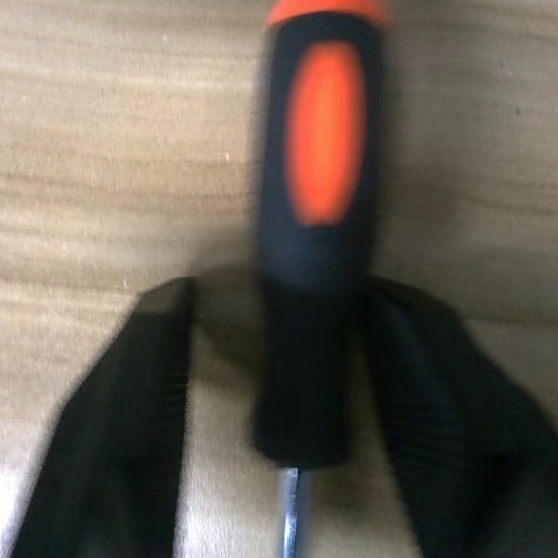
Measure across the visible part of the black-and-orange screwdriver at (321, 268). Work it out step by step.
Physical span ≈ 1.8 cm
Endpoints: (258, 264), (367, 272)
Apparent span = √((367 − 258)² + (272 − 264)²) = 109 px
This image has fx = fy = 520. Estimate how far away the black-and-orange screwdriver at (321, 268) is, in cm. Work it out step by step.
Distance = focal length × physical span / apparent span = 520 × 1.8 / 109 = 8.6 cm
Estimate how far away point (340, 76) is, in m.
0.085
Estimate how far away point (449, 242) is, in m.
0.101
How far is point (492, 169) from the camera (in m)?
0.104
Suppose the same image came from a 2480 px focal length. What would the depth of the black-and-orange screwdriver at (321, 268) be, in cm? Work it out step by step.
Distance = focal length × physical span / apparent span = 2480 × 1.8 / 109 = 41.0 cm
